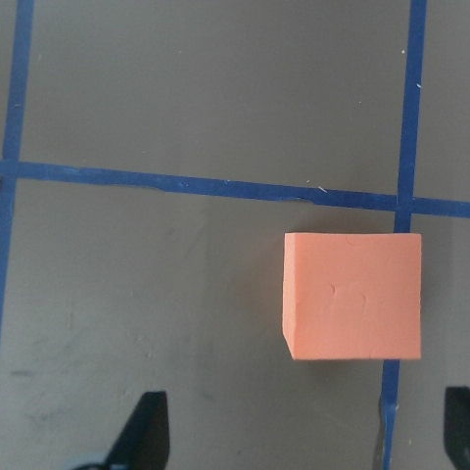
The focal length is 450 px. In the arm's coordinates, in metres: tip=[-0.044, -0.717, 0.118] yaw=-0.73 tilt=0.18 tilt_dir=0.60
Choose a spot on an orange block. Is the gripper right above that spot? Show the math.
Orange block: at (351, 286)
Going straight down, the gripper lands at: (283, 347)
Gap right in the image: about 0.028 m
Gap up in the image: about 0.038 m
Image right, in the arm's axes = (cos(yaw), sin(yaw)) = (cos(-0.73), sin(-0.73)) = (0.745, -0.667)
Image up, in the arm's axes = (-sin(yaw), cos(yaw)) = (0.667, 0.745)
Move = gap right * image right + gap up * image up = 0.028 * (0.745, -0.667) + 0.038 * (0.667, 0.745) = (0.046, 0.010) m
New position = tip + move = (-0.044, -0.717) + (0.046, 0.010) = (0.002, -0.707) m
Distance to move = sqrt(0.046^2 + 0.010^2) = 0.047 m
Lined up (within 0.02 m)? 0.047 >= 0.02, so no
